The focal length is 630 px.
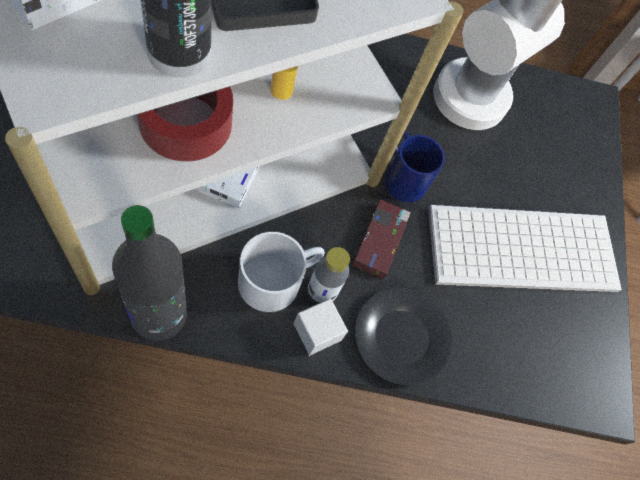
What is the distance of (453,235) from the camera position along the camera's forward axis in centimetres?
98.3

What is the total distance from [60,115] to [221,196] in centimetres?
38.9

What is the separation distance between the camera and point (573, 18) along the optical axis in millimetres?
2537

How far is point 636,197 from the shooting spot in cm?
222.2

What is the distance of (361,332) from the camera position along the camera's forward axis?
899 mm

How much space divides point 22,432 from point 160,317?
107.8 cm

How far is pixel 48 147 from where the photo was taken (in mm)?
736

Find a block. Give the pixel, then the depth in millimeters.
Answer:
[320,326], 853 millimeters

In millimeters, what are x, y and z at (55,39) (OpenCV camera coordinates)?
(-243, -184, 583)

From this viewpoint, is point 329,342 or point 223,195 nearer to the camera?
point 329,342

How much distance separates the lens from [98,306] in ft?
2.845

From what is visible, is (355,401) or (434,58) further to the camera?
(355,401)

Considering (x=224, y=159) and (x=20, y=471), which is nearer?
(x=224, y=159)

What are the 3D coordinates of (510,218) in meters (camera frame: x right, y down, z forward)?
(0.304, -0.034, 1.012)

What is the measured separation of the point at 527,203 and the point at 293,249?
421 mm

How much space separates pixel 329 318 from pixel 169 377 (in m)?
0.993

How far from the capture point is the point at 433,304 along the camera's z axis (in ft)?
3.061

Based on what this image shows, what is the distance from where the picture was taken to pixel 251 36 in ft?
2.039
